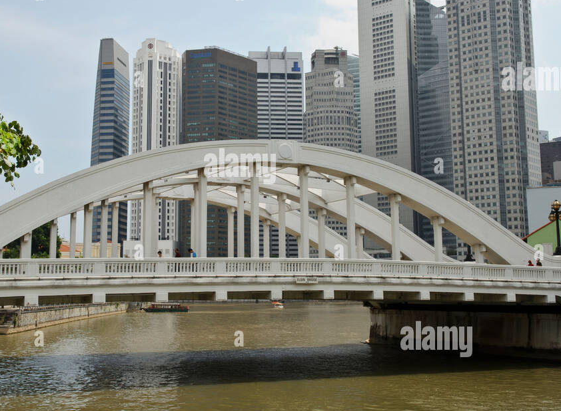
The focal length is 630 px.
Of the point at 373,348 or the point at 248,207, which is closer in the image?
the point at 373,348

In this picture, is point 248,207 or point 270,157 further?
point 248,207

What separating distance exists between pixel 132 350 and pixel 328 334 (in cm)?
1504

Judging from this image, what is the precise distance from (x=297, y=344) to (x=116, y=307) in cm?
4114

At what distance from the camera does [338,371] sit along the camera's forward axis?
79.0 feet

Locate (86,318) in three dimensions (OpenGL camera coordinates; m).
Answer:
(-18.12, -10.64, -57.86)

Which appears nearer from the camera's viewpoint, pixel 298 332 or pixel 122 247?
pixel 298 332

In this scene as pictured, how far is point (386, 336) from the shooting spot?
109 ft

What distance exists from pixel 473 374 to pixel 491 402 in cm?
554

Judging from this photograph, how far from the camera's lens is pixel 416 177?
2854 centimetres

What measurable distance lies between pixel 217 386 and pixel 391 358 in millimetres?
10334

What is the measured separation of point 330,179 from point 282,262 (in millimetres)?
10740

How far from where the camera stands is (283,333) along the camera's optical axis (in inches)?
1655

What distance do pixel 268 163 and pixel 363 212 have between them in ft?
30.4

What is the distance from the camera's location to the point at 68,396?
708 inches

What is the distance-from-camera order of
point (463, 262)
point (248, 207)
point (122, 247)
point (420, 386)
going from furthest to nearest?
1. point (122, 247)
2. point (248, 207)
3. point (463, 262)
4. point (420, 386)

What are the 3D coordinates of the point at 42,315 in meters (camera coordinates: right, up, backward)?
(-17.77, -8.23, -45.92)

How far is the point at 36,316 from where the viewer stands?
44797 millimetres

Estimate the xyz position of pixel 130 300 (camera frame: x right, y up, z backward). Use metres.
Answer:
(-4.91, -3.12, -20.37)

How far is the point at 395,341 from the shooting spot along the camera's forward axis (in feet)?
106

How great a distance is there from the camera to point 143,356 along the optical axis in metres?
27.8

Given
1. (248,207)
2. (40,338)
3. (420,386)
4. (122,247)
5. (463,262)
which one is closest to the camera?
(420,386)

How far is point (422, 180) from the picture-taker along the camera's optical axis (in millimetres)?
28905
